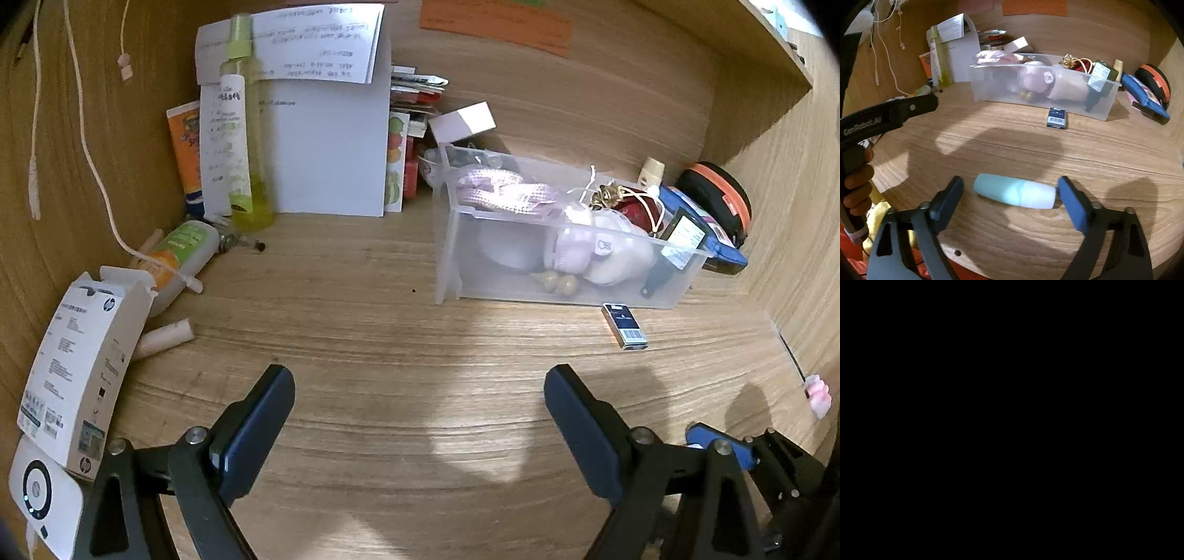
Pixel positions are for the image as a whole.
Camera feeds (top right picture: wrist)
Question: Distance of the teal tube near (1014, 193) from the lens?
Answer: 10.3 centimetres

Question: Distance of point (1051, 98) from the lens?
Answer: 20.1 centimetres

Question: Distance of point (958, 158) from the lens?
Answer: 15.2 centimetres

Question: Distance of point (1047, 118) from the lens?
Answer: 19.8 centimetres

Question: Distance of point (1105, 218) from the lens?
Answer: 5.2 centimetres

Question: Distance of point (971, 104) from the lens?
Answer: 24.9 centimetres

